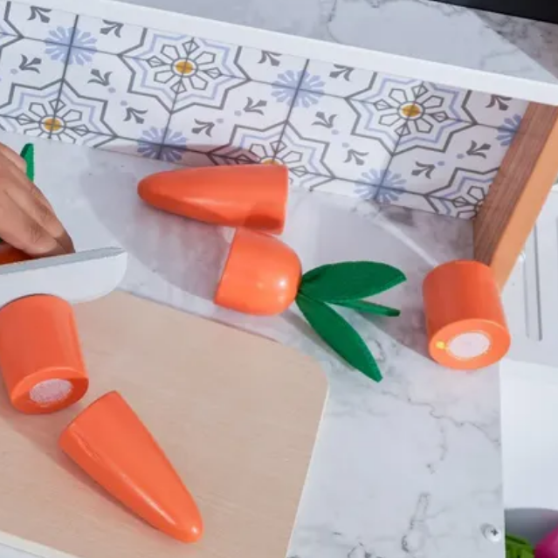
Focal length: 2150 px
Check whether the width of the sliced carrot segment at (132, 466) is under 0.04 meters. yep
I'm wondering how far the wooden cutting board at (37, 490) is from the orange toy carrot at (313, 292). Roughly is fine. 0.16 meters
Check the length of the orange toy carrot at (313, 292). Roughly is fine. 0.07 meters
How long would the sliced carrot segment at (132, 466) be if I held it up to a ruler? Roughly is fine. 0.06 meters
